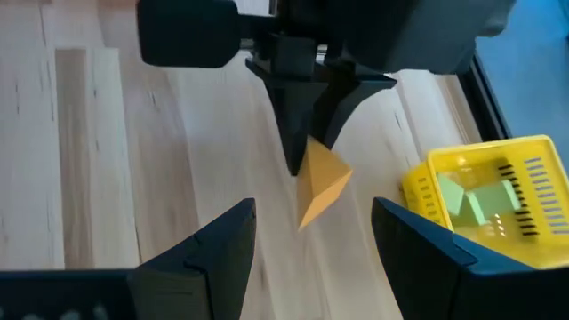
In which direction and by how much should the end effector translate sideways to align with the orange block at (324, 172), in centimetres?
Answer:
1.1 cm right
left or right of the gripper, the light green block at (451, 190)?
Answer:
right
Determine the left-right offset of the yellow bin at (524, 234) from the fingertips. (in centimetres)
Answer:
23.4 cm right
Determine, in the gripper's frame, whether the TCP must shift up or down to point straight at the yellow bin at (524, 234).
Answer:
down
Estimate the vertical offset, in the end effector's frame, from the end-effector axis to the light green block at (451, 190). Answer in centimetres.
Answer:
6.2 cm down
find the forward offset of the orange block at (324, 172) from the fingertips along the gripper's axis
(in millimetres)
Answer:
roughly 74 mm
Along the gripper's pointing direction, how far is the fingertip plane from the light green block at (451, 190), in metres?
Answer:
roughly 0.141 m
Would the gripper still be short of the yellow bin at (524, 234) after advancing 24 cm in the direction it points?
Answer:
nope
